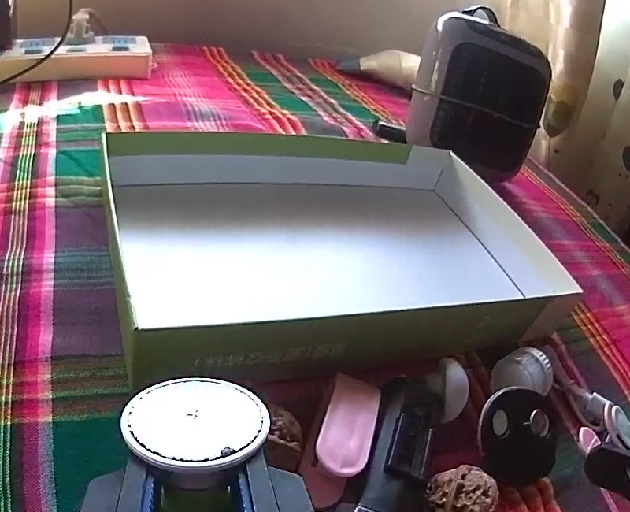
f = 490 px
Which has the larger distance to the camera, the point at x=213, y=361 or the point at x=193, y=123?
=> It would be the point at x=193, y=123.
I'd like the distance from the camera to the point at x=570, y=239. Measure in mm.
=> Looks like 400 mm.
Which is closest to the camera between the point at x=329, y=172 and the point at x=64, y=21?
=> That would be the point at x=329, y=172.
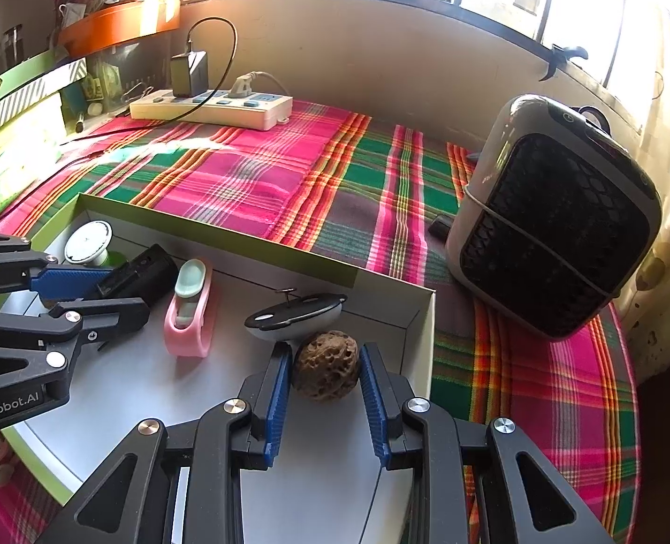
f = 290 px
Which has the larger distance to the camera, the point at x=289, y=58 or the point at x=493, y=172?
=> It would be the point at x=289, y=58.
I'd like the distance from the camera to the point at x=509, y=306. Measure in mm.
=> Looks like 156 mm.
Which is closest to the camera between the point at x=384, y=404 and the point at x=542, y=188?
=> That would be the point at x=384, y=404.
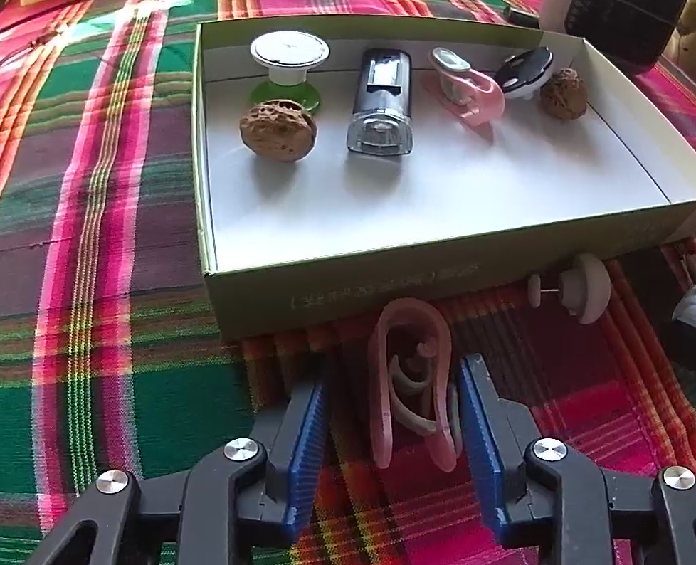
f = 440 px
Which has the larger distance to the camera, the point at x=184, y=328 or the point at x=384, y=167?
=> It would be the point at x=384, y=167.
I'd like the distance from the camera to the point at x=302, y=312. Measure in mm.
=> Looks like 128 mm.
Which is closest to the camera between the point at x=598, y=296 and the point at x=545, y=485?
=> That would be the point at x=545, y=485.
